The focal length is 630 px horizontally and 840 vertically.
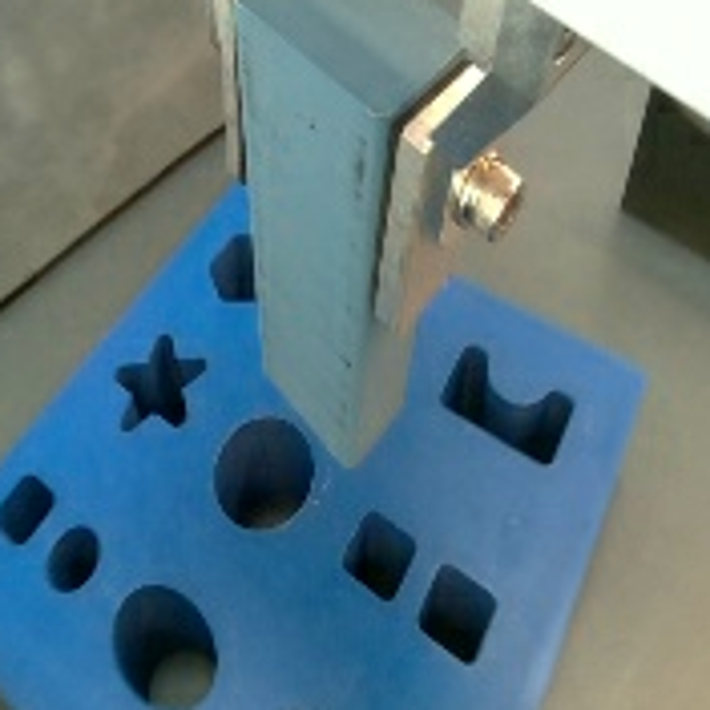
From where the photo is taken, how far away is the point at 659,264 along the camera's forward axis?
0.39 m

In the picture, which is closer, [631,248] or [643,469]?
[643,469]

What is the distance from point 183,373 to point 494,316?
151mm

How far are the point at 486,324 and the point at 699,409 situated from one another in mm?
123

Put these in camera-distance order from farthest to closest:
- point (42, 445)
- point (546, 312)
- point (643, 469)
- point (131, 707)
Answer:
point (546, 312), point (643, 469), point (42, 445), point (131, 707)

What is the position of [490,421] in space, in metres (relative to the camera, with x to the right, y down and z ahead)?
(0.061, 0.023, 0.298)

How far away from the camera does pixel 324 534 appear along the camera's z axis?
0.25 m

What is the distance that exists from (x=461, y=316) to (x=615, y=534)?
0.338 feet

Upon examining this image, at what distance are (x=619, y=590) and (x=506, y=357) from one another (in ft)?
0.30

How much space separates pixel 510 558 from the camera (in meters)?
0.25

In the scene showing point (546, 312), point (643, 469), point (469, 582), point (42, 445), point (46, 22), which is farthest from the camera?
point (46, 22)

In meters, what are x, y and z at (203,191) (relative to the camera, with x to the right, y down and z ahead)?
(-0.109, -0.088, 0.445)

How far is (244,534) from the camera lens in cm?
25.3

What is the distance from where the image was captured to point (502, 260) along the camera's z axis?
1.304ft

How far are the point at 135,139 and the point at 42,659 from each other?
29.5cm

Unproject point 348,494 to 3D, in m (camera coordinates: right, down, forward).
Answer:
(-0.003, 0.043, 0.262)

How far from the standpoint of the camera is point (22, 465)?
0.893ft

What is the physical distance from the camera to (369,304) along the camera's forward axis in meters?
0.14

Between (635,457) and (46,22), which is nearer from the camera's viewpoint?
(635,457)

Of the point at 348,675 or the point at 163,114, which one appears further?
the point at 163,114

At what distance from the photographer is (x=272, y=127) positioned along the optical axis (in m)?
0.13

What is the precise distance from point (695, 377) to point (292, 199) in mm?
287

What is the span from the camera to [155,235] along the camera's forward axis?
1.391 feet
